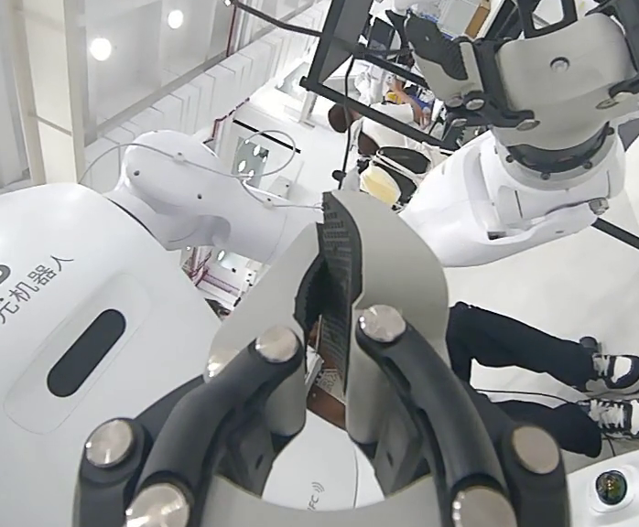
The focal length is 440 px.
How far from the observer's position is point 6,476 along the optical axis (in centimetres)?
27.7

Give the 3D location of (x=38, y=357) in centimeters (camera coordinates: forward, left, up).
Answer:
(29.3, 17.6, -5.9)

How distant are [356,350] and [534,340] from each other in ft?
3.676

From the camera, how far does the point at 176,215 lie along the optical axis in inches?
18.86

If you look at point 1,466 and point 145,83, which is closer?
point 1,466

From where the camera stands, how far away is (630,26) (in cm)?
17.9

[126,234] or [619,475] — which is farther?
[619,475]

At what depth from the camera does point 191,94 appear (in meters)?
4.386

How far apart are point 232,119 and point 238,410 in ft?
18.515

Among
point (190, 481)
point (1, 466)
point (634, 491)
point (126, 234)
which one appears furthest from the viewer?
point (634, 491)

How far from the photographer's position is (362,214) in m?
0.104

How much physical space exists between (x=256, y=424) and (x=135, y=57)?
4504mm

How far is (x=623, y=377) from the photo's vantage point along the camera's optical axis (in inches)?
40.08

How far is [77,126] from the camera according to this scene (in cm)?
313.6

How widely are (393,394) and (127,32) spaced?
436.2 cm

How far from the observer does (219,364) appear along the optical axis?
8.6cm

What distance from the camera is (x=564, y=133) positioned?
24.2 cm

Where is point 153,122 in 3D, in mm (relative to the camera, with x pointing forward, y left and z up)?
(4056, 1578, 1291)

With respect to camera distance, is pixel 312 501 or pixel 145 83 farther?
pixel 145 83

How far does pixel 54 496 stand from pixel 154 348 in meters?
0.105

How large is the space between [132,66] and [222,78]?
1080 millimetres

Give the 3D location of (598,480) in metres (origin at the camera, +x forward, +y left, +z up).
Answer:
(0.610, -0.374, -0.296)

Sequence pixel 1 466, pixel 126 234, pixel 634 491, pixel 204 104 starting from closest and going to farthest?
pixel 1 466 < pixel 126 234 < pixel 634 491 < pixel 204 104
